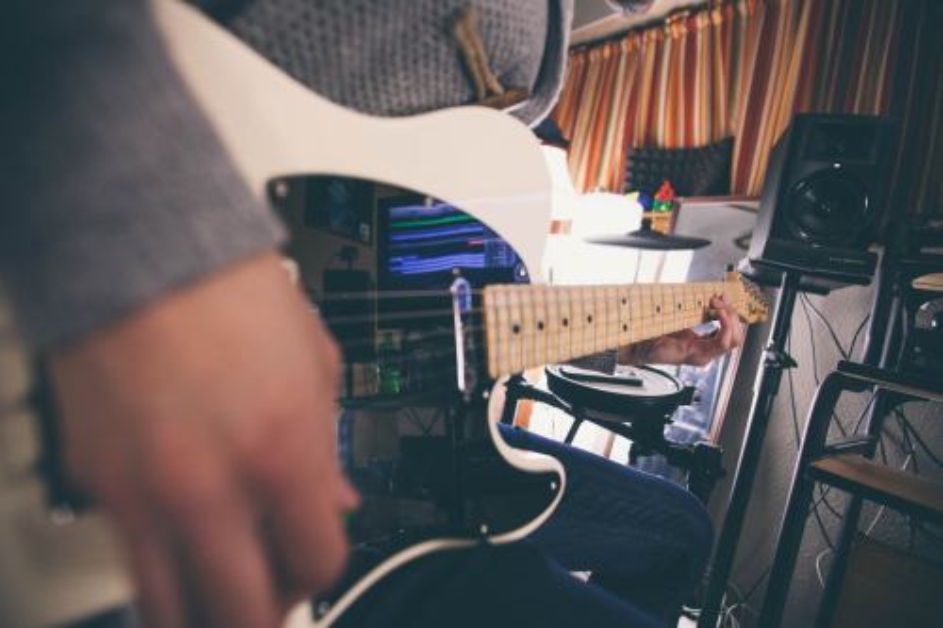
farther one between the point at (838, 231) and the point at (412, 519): the point at (838, 231)
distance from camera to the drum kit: 117.7 cm
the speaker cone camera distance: 108.6 cm
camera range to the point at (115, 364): 28.4 cm
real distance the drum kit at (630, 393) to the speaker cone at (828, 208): 58.2 cm
